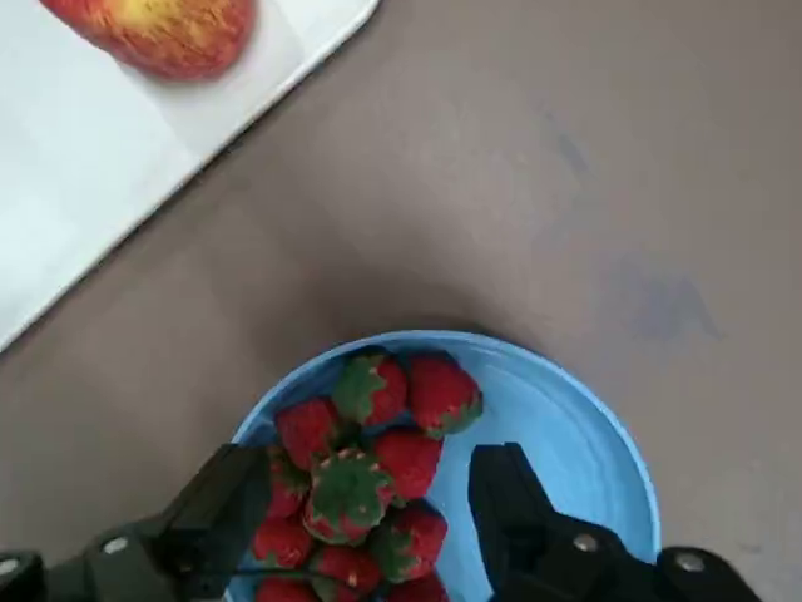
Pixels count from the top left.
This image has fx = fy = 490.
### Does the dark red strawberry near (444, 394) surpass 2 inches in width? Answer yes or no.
No.

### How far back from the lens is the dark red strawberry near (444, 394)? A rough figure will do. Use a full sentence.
In this image, the depth of the dark red strawberry near (444, 394) is roughly 8 inches.

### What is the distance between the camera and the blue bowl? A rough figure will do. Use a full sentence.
From the viewpoint of this photo, the blue bowl is 9 inches away.

